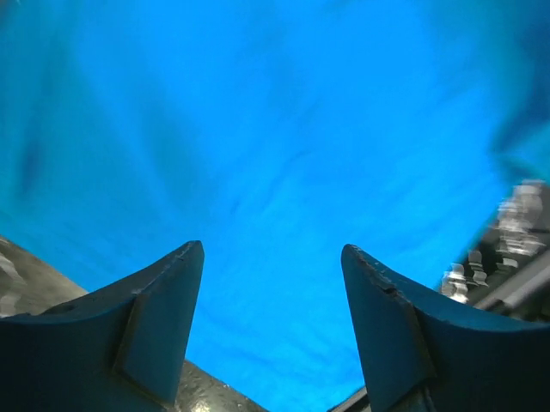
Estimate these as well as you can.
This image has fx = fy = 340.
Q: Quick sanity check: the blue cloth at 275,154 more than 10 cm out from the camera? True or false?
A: True
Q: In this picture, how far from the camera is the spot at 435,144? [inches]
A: 12.8 in
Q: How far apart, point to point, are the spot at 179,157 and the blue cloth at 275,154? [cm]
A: 7.5 cm
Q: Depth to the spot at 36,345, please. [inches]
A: 1.9 in
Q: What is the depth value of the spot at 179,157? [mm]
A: 245 mm
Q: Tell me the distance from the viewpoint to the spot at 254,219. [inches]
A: 10.7 in
